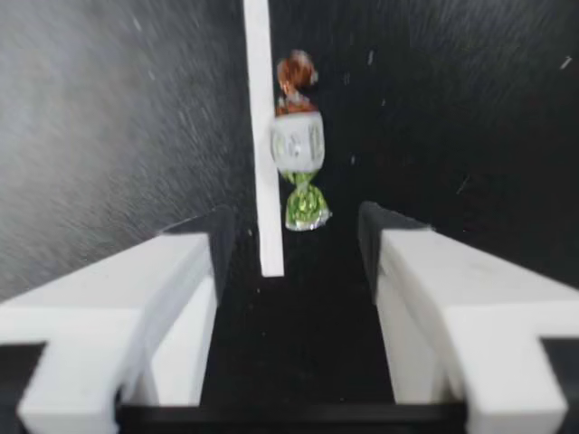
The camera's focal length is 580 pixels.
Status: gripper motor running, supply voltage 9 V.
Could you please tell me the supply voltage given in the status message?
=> The supply voltage is 9 V.
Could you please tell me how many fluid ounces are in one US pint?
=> There are 16 US fluid ounces in one US pint.
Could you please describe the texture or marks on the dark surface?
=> Smooth with small light scratches
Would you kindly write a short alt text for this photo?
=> A wrapped candy lies beside a white strip on a dark surface, with two gripper fingers in the foreground.
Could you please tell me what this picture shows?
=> It shows a close-up view from a gripper, with its two white and black fingers pointing towards a candy in a twisted wrapper next to a white line on a black surface.
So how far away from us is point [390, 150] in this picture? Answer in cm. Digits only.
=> 22.2
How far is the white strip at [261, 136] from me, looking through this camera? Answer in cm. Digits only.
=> 22.3
